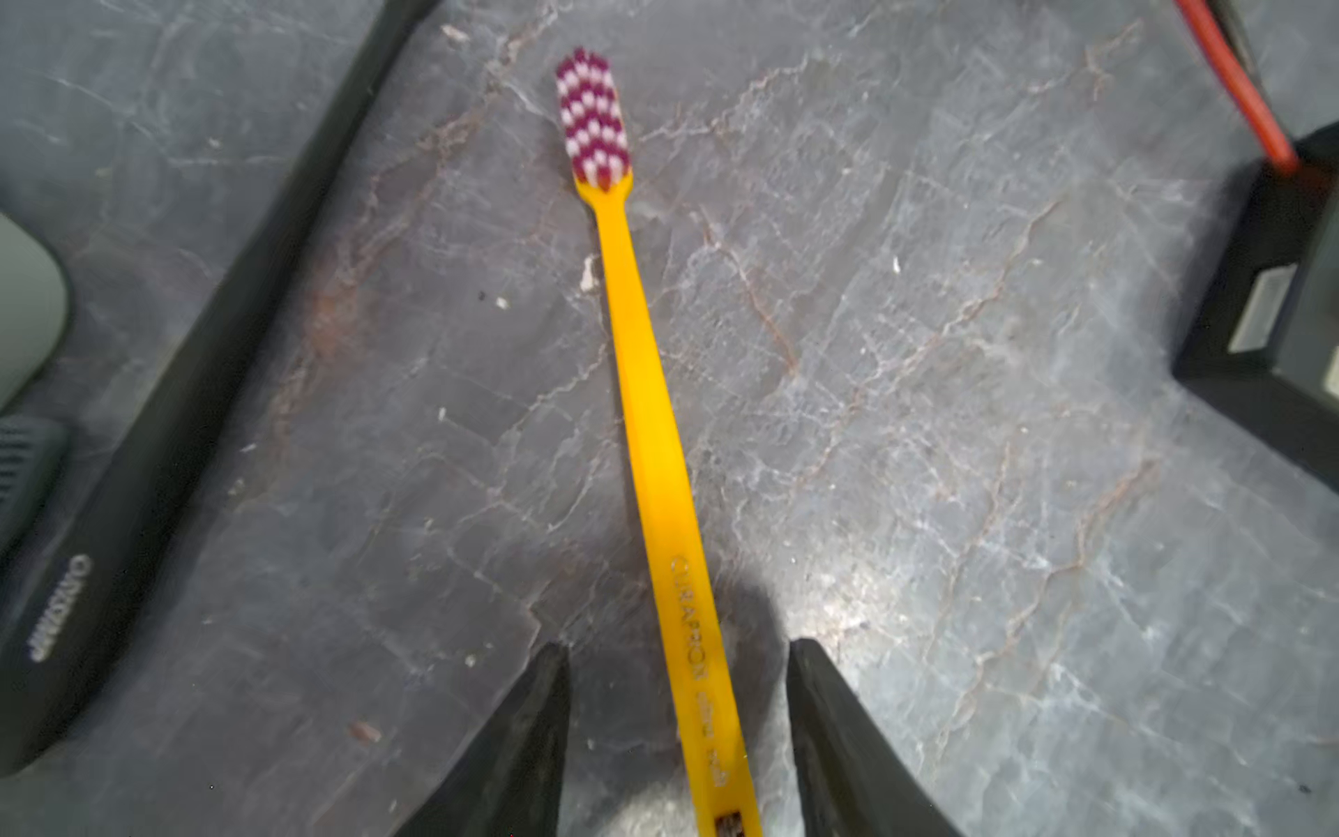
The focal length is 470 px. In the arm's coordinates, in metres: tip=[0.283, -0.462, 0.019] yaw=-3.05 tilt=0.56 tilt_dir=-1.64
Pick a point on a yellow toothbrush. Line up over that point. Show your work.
Yellow toothbrush: at (653, 448)
Where the gripper would land: (676, 670)
Error right in the image: about -0.005 m
Error up in the image: about 0.042 m
Image right, in the arm's axes = (cos(yaw), sin(yaw)) = (cos(-3.05), sin(-3.05)) = (-0.996, -0.091)
Image up, in the arm's axes = (-sin(yaw), cos(yaw)) = (0.091, -0.996)
Move = error right * image right + error up * image up = -0.005 * (-0.996, -0.091) + 0.042 * (0.091, -0.996) = (0.009, -0.041) m
Target = tip + move = (0.283, -0.462) + (0.009, -0.041) = (0.292, -0.503) m
Length of the move = sqrt(0.009^2 + (-0.041)^2) = 0.042 m
Lined up before moving (within 0.02 m)? 0.042 >= 0.02, so no
